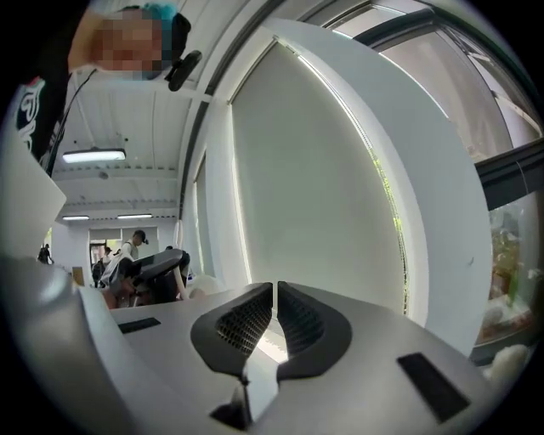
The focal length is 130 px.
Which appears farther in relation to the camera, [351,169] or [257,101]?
[257,101]

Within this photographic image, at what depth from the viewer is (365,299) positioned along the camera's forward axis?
312 millimetres

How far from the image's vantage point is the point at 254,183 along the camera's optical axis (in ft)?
2.442

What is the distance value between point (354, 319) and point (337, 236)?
0.387 meters

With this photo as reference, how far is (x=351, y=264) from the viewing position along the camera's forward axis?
358 millimetres

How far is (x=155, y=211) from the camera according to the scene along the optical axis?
116.04 inches

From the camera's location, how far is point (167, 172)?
207.9cm

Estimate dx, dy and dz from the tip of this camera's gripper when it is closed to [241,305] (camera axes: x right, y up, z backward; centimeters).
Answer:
(-1.2, 0.0, 3.8)

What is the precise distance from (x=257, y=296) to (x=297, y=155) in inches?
21.49

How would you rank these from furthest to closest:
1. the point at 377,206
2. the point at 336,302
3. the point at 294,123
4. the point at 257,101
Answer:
1. the point at 257,101
2. the point at 294,123
3. the point at 377,206
4. the point at 336,302

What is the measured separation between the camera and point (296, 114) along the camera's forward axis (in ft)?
1.633

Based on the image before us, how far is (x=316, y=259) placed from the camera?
0.455m

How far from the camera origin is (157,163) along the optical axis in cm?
183.3

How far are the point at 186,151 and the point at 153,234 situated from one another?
320.9 cm

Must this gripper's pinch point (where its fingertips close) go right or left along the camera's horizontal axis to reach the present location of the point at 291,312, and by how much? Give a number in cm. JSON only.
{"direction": "right", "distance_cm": 2.0}

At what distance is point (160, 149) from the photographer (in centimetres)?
160.5

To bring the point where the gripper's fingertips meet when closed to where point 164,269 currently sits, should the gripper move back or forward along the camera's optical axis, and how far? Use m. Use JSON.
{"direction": "forward", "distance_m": 0.055}

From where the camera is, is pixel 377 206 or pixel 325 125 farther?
pixel 325 125

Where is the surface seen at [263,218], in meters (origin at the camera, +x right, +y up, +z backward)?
(-0.054, -0.008, -0.690)

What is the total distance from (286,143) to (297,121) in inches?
4.46

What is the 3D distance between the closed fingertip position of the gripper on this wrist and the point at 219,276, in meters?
0.843

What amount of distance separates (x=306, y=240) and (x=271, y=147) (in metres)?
0.498

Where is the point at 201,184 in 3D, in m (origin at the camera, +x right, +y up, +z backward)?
(-1.129, 0.517, -1.861)

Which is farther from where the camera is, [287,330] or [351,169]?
[351,169]

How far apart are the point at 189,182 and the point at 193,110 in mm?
1409

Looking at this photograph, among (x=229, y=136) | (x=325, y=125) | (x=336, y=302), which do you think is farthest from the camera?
(x=229, y=136)

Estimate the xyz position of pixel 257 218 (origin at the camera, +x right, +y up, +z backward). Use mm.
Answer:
(-86, -8, -723)
